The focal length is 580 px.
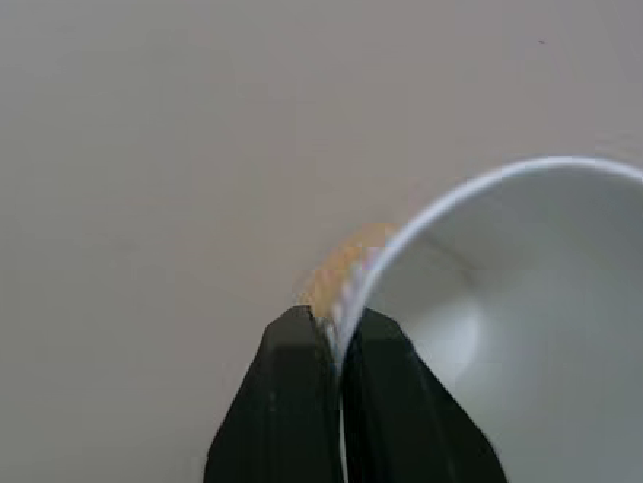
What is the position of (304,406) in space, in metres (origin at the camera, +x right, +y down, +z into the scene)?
(-0.002, 0.019, 0.067)

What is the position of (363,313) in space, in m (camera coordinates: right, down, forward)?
(0.006, 0.010, 0.083)

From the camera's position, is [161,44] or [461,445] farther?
[161,44]

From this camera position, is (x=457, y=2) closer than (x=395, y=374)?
No

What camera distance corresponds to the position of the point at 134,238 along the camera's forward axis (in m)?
0.140

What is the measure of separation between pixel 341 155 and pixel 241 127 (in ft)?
0.096

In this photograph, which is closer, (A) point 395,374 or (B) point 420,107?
(A) point 395,374

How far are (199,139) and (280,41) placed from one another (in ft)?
0.111

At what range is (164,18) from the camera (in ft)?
0.478

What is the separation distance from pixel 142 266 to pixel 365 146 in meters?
0.069

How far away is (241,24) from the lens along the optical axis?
0.145m

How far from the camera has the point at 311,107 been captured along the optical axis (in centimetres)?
15.6

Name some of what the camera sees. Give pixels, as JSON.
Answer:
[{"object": "paper cup", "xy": [560, 380]}]

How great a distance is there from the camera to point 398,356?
0.248 ft

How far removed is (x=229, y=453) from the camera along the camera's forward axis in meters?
0.063

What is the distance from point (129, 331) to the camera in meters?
0.142

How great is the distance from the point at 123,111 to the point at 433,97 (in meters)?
0.087

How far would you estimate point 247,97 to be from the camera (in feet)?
0.485
